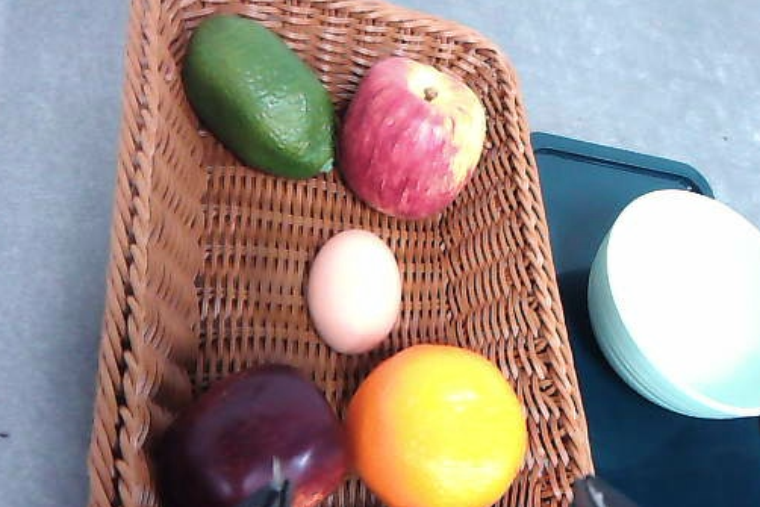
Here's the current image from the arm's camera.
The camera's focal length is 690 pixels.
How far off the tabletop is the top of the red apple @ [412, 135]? About 8.4 cm
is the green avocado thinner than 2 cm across No
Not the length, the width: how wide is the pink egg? About 4.2 cm
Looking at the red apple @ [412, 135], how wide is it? About 6.6 cm
